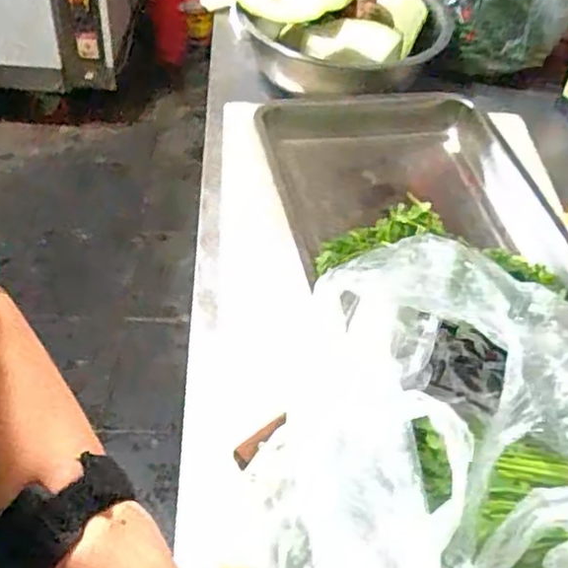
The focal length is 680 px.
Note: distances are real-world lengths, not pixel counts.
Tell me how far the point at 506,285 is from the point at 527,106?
1.956 ft

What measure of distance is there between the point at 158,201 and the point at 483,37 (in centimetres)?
119.3

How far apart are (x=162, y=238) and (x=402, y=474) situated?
1.449m

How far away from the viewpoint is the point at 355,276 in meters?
0.478

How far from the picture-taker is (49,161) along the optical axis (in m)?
2.015

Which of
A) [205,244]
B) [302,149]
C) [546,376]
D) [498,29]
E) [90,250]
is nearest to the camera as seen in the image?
[546,376]

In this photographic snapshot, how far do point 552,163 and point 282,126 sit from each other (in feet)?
1.427

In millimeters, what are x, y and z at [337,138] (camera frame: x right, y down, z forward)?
(67, -185, 863)

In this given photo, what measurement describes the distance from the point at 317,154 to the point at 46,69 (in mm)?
1476

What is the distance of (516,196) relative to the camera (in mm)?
797

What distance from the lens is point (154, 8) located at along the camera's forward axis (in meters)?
2.366

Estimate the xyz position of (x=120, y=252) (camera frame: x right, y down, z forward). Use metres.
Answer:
(-0.440, -0.084, 1.816)

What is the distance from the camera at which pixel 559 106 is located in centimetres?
98.1

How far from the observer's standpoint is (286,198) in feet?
2.472

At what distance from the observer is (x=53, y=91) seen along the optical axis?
2.057 m

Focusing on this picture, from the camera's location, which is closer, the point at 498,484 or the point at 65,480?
the point at 65,480

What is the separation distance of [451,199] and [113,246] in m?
1.216

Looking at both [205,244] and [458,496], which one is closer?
[458,496]

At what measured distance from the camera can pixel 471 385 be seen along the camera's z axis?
1.779 feet

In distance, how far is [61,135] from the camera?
2075mm

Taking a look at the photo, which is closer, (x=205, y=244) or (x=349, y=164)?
(x=205, y=244)

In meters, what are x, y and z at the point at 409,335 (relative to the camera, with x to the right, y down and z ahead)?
(0.098, 0.040, 0.534)

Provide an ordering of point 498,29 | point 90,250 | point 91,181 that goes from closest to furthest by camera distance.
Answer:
point 498,29, point 90,250, point 91,181
